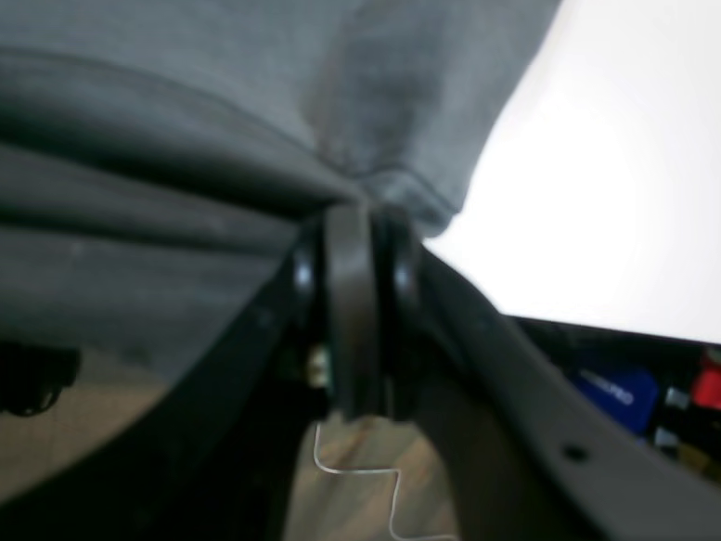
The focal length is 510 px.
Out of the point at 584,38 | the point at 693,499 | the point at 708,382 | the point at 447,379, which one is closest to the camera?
the point at 693,499

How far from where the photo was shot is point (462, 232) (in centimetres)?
15.4

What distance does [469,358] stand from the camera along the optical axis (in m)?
0.075

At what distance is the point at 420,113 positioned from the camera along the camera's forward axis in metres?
0.127

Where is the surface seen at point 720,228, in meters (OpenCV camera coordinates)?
(0.133, -0.015, 0.184)

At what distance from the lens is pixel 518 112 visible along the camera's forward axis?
147mm

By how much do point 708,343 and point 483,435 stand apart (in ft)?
0.609

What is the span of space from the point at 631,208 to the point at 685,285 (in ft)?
0.147

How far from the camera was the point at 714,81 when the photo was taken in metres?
0.162

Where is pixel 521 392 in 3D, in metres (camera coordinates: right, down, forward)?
(0.021, 0.016, 0.067)

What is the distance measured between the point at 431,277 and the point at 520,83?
3.19 inches

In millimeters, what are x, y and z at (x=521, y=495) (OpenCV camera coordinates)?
(20, 28, 62)

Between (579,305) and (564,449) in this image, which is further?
(579,305)

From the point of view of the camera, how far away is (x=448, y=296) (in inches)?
3.47

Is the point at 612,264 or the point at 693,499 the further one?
the point at 612,264

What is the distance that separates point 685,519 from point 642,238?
0.147 m

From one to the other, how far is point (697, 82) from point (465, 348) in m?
0.144

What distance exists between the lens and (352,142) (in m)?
0.129

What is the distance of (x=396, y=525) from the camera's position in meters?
1.255

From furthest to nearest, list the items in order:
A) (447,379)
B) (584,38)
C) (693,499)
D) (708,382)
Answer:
(708,382) → (584,38) → (447,379) → (693,499)

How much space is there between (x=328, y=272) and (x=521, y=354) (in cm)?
3.8

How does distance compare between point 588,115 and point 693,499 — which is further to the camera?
point 588,115

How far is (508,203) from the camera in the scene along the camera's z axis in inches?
6.12
